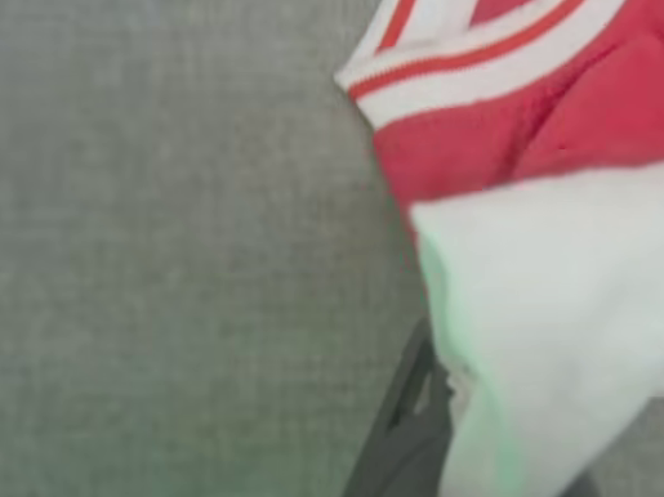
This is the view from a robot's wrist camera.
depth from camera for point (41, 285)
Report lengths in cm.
13.3 cm.
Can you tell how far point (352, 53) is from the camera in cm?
14.6 cm.
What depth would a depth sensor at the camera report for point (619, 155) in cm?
12.8 cm.
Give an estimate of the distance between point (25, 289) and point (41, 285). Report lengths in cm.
0.3 cm.
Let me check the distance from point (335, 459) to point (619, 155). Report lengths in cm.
8.6 cm.
